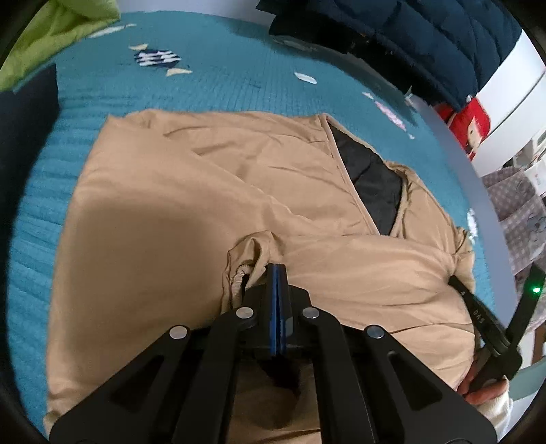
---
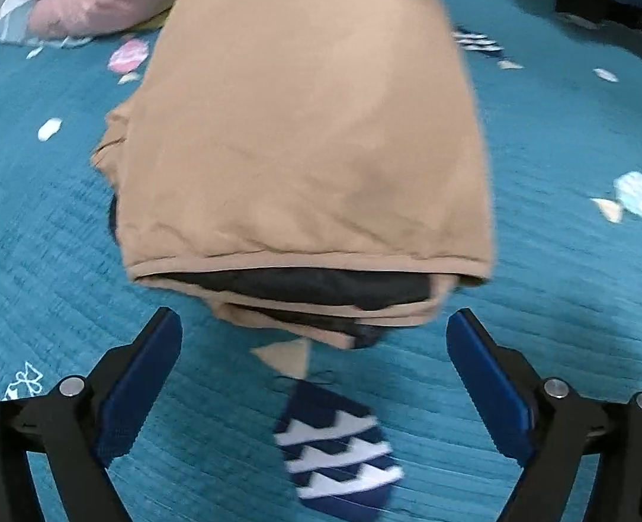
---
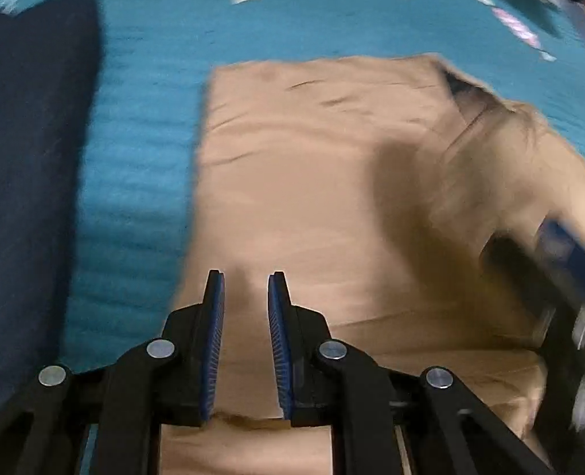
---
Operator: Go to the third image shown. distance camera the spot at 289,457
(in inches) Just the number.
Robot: 5.7
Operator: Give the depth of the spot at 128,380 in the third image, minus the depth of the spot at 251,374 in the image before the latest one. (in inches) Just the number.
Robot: -6.7
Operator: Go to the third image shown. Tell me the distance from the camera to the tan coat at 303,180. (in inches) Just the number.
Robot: 7.9
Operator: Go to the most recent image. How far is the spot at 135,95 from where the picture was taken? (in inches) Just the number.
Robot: 9.0
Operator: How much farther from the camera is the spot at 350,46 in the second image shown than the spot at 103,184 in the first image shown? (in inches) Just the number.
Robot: 4.7
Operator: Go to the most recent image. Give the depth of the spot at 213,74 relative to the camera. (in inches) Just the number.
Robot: 8.4
